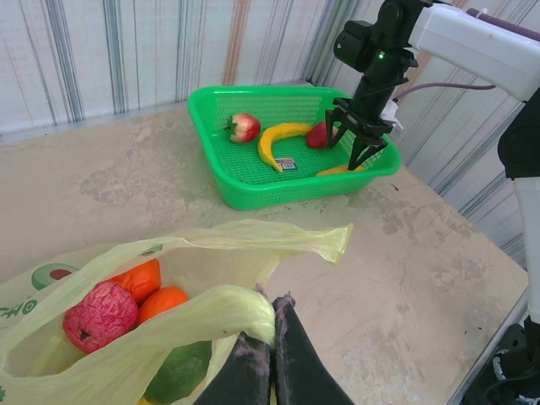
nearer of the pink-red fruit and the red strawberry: pink-red fruit
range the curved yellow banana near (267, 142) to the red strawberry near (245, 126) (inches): 2
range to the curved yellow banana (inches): 26
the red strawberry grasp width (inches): 2
